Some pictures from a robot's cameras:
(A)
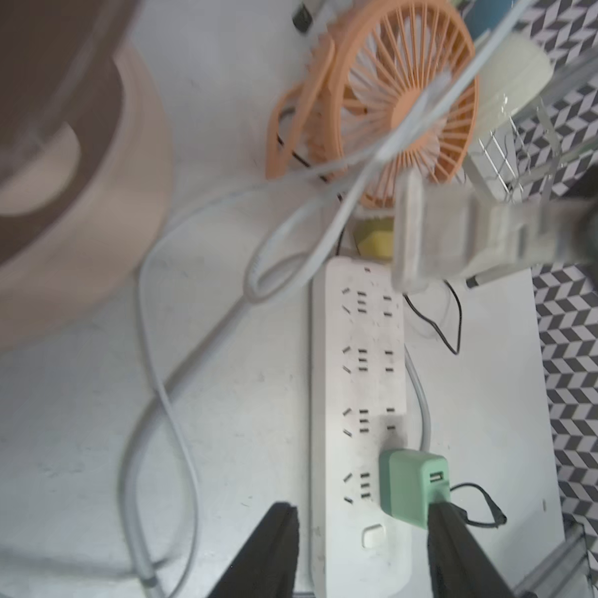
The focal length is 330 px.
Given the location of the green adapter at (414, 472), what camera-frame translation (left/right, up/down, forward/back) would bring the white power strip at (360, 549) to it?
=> 3.6 centimetres right; 5.7 centimetres up; 0.9 centimetres back
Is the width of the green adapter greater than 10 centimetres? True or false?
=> false
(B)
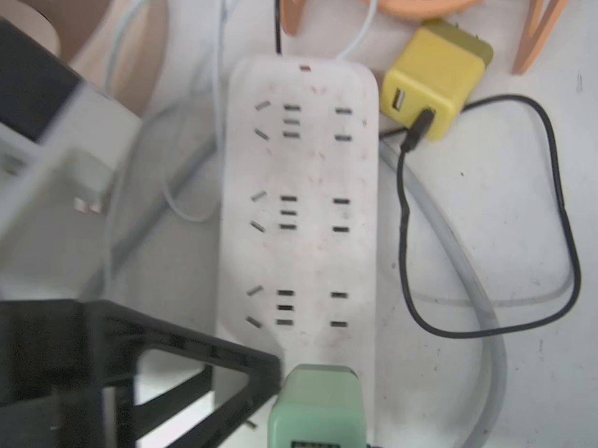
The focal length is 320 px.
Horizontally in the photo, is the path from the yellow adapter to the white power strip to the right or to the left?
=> left
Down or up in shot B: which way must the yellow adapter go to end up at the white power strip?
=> down
